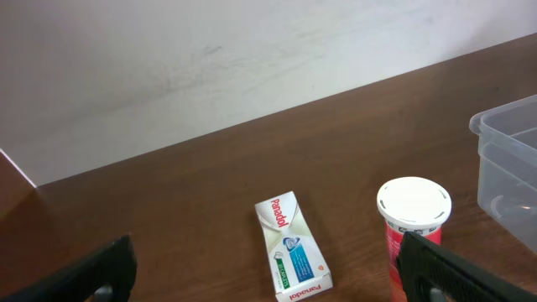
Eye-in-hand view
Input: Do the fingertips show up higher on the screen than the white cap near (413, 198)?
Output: No.
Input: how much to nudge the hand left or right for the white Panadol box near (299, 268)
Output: 2.8 centimeters right or so.
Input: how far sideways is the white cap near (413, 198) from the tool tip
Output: Maybe 7.8 centimeters right.
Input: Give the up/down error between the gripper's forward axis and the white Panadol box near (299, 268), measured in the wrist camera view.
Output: Approximately 13.3 centimeters down.
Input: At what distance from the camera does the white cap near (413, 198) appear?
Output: Around 14.5 centimeters.
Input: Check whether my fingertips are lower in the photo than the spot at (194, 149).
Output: Yes.
